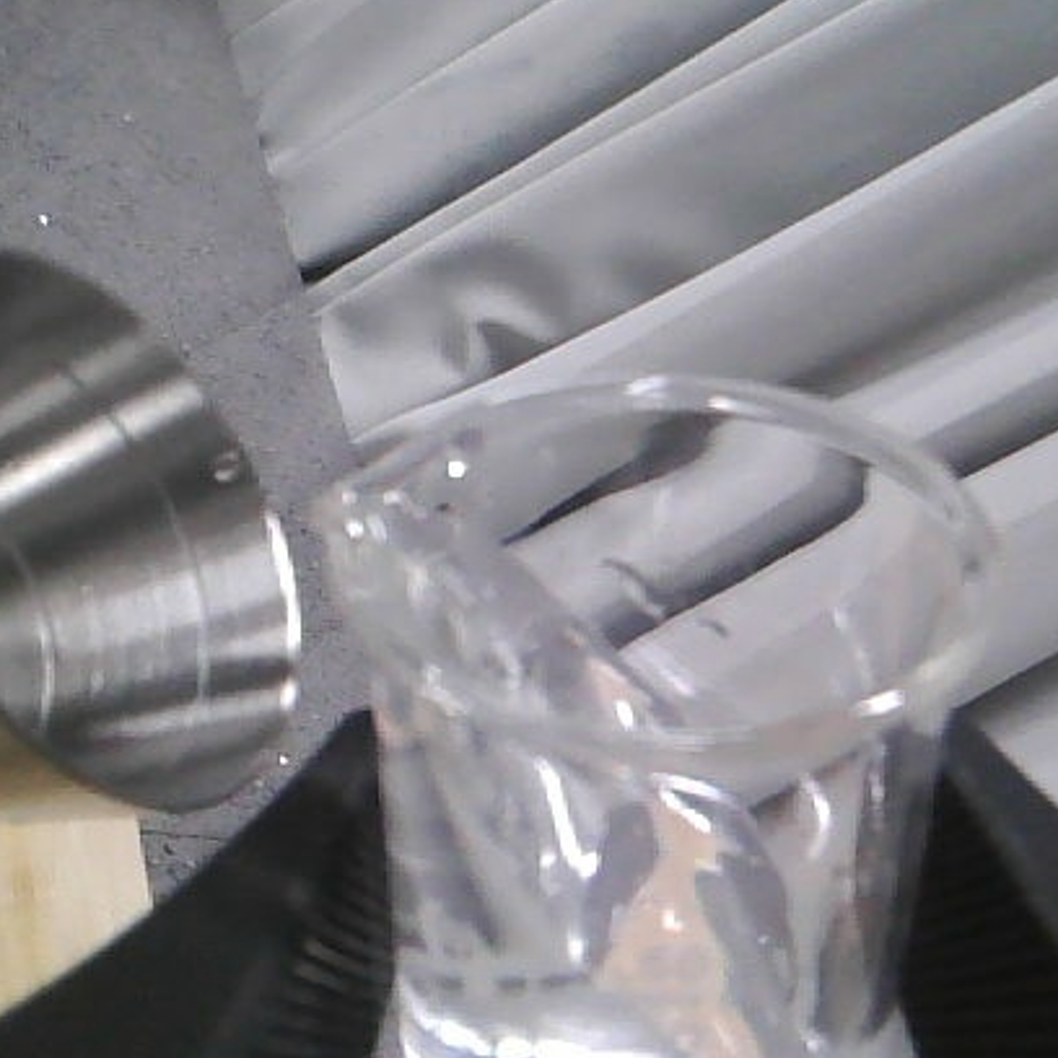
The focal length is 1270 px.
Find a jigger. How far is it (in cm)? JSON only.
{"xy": [63, 587], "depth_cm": 11.7}
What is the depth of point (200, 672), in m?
0.12
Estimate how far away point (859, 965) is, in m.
0.08
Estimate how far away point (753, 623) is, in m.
0.14
